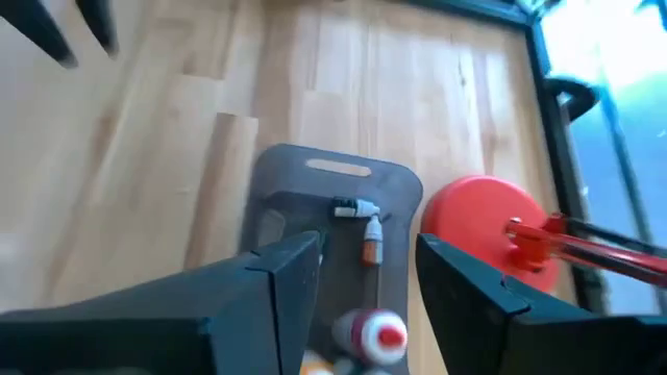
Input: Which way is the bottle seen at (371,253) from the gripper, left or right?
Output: Right, no doubt.
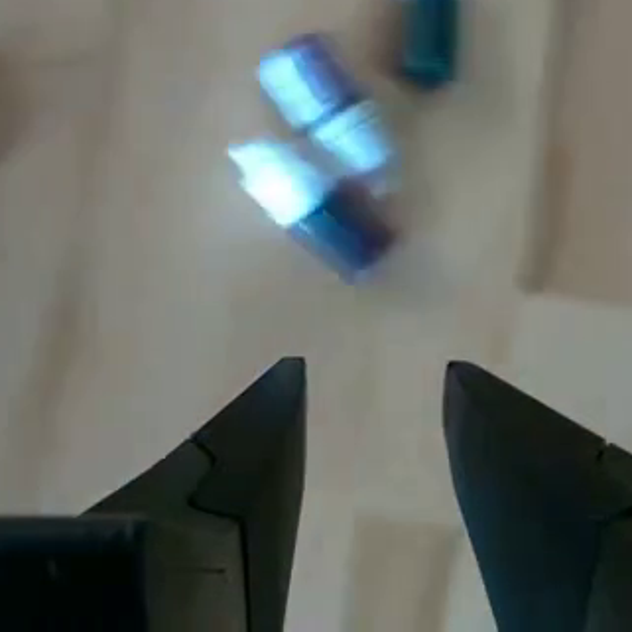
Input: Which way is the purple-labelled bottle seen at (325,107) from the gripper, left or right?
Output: Left, no doubt.
